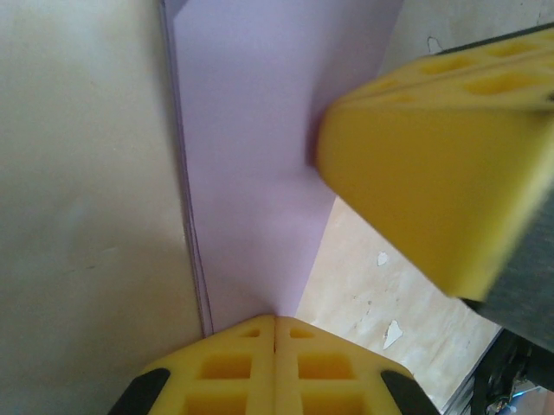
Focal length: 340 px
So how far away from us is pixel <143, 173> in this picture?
Approximately 2.5 inches

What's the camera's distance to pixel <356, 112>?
Approximately 2.4 inches

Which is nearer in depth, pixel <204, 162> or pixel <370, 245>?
Pixel <204, 162>

